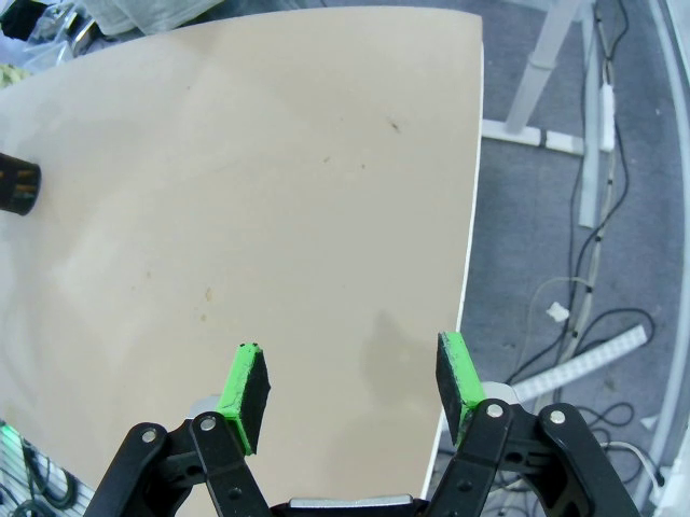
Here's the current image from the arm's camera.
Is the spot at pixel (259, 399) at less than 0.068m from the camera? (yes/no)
no

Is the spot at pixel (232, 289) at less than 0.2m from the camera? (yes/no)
no

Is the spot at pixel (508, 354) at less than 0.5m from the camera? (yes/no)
no

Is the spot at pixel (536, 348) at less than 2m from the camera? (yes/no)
yes

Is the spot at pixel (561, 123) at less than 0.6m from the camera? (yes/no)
no

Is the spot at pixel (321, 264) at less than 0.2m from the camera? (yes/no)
no

